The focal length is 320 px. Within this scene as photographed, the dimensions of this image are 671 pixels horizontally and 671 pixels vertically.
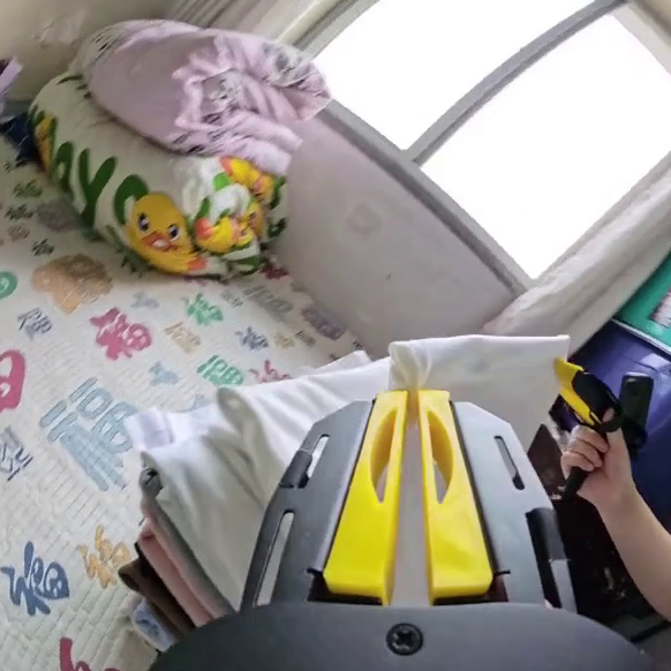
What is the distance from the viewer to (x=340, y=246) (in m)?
1.240

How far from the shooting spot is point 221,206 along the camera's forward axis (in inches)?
31.71

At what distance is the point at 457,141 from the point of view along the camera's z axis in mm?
1083

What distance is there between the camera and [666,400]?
0.442 m

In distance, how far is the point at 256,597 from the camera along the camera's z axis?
2.17 inches

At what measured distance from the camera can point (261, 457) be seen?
285 mm

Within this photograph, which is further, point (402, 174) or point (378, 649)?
point (402, 174)

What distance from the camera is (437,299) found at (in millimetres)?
1167

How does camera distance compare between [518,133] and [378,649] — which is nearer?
[378,649]

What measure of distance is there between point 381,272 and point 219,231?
611 millimetres

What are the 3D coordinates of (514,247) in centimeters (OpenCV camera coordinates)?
(65.9, -35.9, 108.6)

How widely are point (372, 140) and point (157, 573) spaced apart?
1.332 metres

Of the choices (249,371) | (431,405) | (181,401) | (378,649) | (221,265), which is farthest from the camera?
(221,265)

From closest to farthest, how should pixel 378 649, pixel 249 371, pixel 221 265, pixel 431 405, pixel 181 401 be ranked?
pixel 378 649 < pixel 431 405 < pixel 181 401 < pixel 249 371 < pixel 221 265

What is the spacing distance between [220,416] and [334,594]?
0.286 metres

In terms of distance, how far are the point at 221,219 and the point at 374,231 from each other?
575mm

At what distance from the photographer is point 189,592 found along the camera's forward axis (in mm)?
276

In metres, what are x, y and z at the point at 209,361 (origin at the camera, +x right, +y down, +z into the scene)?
(-0.299, 0.053, 0.745)

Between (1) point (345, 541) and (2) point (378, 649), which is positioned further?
(1) point (345, 541)

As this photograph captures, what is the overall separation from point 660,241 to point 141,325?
4.552 ft

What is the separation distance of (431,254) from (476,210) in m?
0.253

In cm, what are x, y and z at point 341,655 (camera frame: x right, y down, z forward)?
(-0.2, 5.2, 3.7)

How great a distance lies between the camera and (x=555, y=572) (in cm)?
4.5
